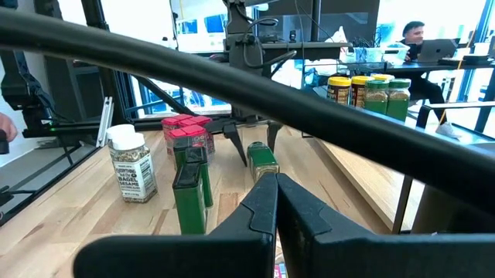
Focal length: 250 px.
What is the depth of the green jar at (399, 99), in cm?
50.0
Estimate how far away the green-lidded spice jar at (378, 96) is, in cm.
48.9
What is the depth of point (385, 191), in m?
0.35
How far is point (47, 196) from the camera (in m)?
0.44
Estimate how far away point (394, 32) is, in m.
2.36
